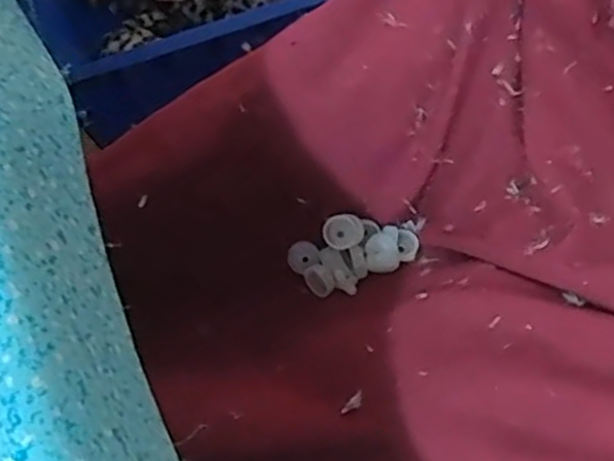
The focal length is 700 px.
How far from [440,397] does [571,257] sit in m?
0.07

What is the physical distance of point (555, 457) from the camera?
0.816 feet

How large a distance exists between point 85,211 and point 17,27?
56mm

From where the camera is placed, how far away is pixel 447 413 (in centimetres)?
25.7

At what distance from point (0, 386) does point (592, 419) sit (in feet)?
0.66

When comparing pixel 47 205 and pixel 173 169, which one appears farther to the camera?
pixel 173 169

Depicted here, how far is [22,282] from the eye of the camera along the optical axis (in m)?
0.15

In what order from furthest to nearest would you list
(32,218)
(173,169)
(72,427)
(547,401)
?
(173,169) > (547,401) > (32,218) > (72,427)

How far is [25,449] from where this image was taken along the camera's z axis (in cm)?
13.9

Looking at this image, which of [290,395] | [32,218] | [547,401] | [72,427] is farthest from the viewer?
[290,395]

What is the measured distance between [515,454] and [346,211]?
14.4 cm

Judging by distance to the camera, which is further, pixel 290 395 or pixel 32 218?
pixel 290 395

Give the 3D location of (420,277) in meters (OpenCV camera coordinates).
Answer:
(0.053, 0.022, 0.323)

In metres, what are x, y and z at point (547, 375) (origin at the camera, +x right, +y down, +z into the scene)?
(0.090, 0.054, 0.259)

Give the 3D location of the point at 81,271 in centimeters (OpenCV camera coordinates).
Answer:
(-5.4, 1.0, 17.1)

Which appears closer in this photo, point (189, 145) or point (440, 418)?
point (440, 418)

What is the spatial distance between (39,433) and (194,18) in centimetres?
89.8

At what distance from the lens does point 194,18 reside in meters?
0.97

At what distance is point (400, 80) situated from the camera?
1.070 ft

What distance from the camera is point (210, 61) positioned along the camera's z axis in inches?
28.16

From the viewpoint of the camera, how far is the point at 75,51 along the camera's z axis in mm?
976

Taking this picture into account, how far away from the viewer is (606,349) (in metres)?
0.26

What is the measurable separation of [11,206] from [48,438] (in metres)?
0.05
